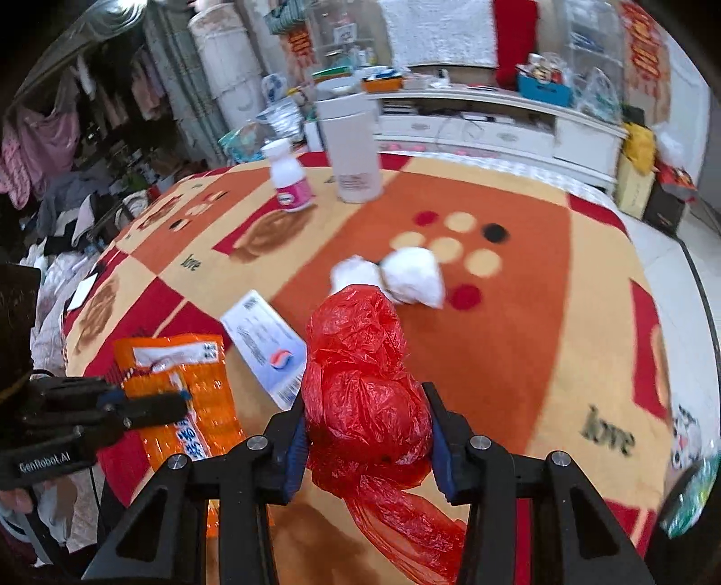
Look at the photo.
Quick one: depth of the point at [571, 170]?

roughly 106.4 centimetres

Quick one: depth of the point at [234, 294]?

roughly 28.9 centimetres

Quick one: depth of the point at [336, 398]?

roughly 9.3 centimetres

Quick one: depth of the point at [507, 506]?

roughly 4.9 centimetres

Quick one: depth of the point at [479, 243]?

roughly 26.0 centimetres

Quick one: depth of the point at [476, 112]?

roughly 122.8 centimetres

